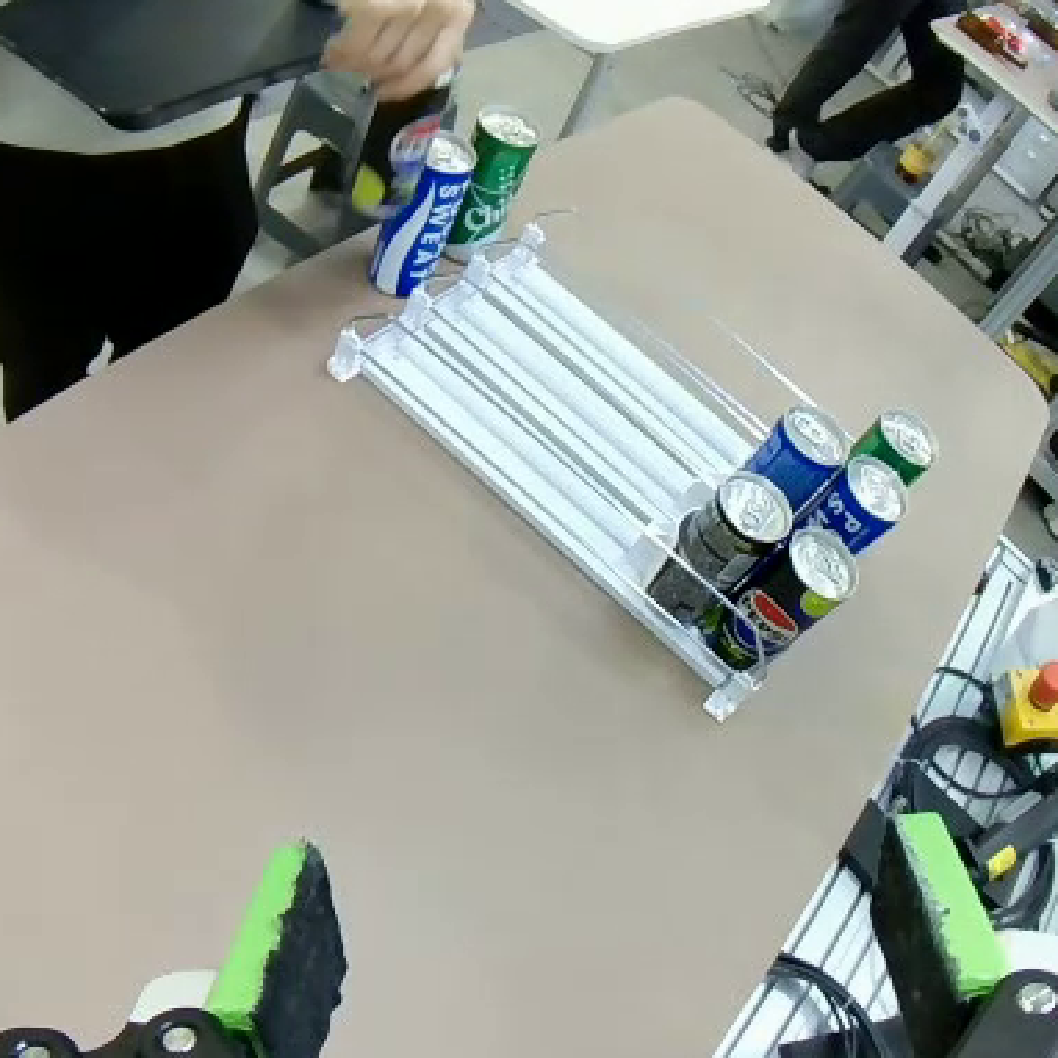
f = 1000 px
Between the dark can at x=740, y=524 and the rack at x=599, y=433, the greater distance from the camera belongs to the rack.
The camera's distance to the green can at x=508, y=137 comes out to 28.8 in.
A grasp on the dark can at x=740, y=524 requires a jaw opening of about 2.1 in.
